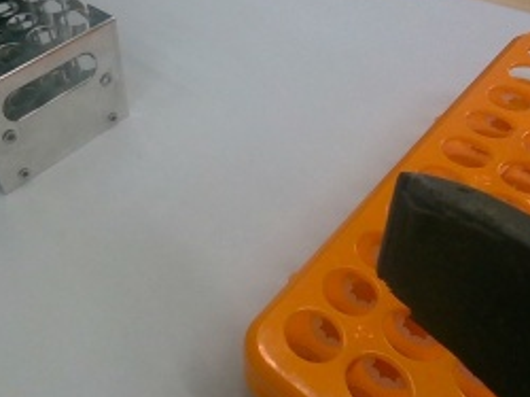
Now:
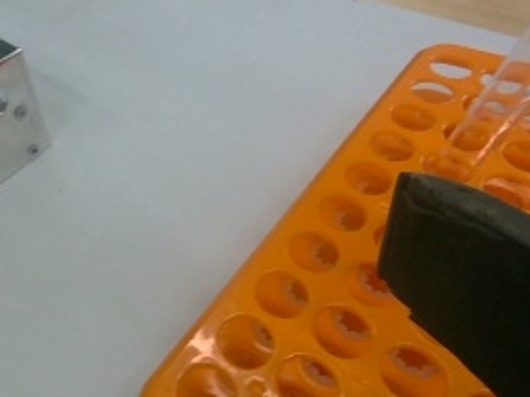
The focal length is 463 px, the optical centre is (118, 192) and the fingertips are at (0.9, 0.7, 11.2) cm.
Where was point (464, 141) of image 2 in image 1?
out of view
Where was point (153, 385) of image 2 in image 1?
[260, 324]
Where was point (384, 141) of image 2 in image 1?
[481, 120]
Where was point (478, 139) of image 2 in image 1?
out of view
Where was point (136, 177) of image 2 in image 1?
[214, 148]
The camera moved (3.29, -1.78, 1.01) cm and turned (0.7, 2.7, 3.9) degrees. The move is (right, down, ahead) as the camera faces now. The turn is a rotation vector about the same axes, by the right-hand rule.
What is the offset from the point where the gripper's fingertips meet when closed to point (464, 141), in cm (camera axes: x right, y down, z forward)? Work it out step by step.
Same point in image 1: out of view, so can't triangulate
Estimated depth ~ 18.5 cm
Right of the camera ~ 14.0 cm
Down from the camera ~ -2.1 cm
From the fingertips = (right, down, depth) - fingertips = (14.0, -2.1, 18.5) - (0.9, 0.7, 11.2) = (13.1, -2.8, 7.3) cm
Would the fingertips close on that exact spot? no
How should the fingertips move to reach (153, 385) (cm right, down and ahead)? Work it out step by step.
Same point in image 1: (260, 324)
Lens distortion: small
Without the rotation = (260, 324) rotated by (-0.7, -2.7, -3.9) degrees = (246, 319)
Disparity in x = 246 - 153 = 93 px
Pixels from centre = 246 - 118 = 128 px
Depth = (focal length * move right - pixels from centre * move ahead) / disparity = (463 * 3.29 - 128 * 1.01) / 93 = (1523.27 - 129.28) / 93 = 1393.99 / 93 = 15.0 cm
Right of the camera = (x - centre x) * depth / focal length = (153 - 118) * 15.0 / 463 = 1.1 cm
Down from the camera = (y - centre y) * depth / focal length = (385 - 192) * 15.0 / 463 = 6.3 cm
From the fingertips = (right, down, depth) - fingertips = (1.1, 6.3, 15.0) - (0.9, 0.7, 11.2) = (0.2, 5.6, 3.8) cm
Would the fingertips close on that exact spot? no
